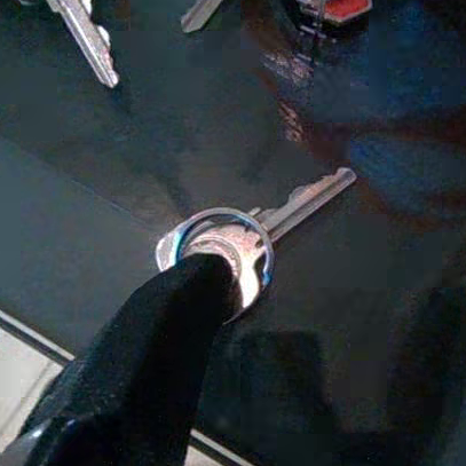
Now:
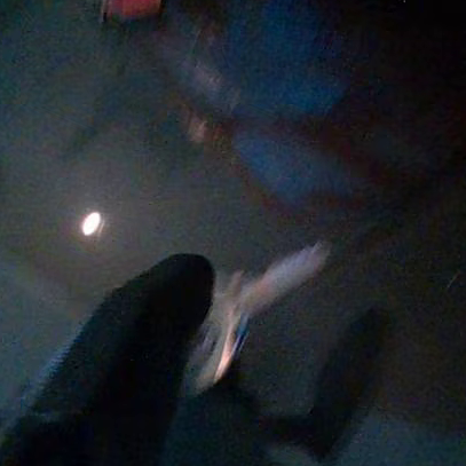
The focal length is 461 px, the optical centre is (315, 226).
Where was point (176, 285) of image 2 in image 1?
on the gripper
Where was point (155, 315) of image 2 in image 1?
on the gripper
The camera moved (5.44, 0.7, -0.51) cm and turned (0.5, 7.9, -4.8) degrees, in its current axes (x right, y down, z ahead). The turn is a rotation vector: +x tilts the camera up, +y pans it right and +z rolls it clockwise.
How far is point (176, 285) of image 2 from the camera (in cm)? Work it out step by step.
In image 1: it moves with the camera, so can't triangulate
Depth ≈ 8.5 cm
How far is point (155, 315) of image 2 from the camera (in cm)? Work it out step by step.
In image 1: it moves with the camera, so can't triangulate
Depth ≈ 7.5 cm
